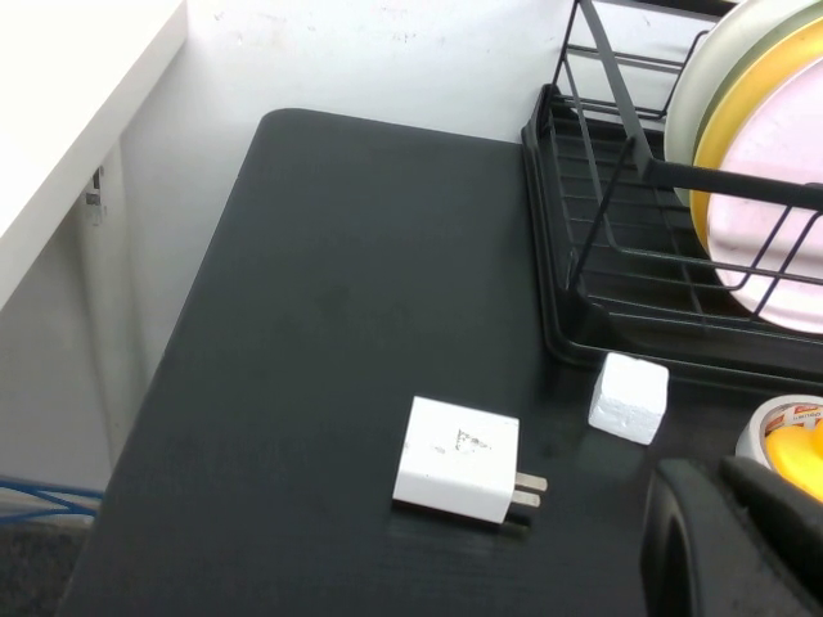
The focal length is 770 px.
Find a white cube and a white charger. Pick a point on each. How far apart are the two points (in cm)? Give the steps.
White cube: pixel (626, 410), depth ≈ 40.9 cm
White charger: pixel (458, 462), depth ≈ 35.2 cm
Difference across the image ≈ 9.4 cm
Depth difference = 40.9 − 35.2 = 5.7 cm
Straight-line distance = √(difference across the image² + depth difference²) = √(9.4² + 5.7²) = 11.0 cm
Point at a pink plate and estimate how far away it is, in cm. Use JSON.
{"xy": [778, 144], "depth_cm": 45.8}
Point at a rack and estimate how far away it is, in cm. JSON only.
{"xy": [630, 286], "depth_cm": 52.0}
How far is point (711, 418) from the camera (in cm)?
44.5
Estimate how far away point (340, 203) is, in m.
0.572
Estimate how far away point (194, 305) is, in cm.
45.7
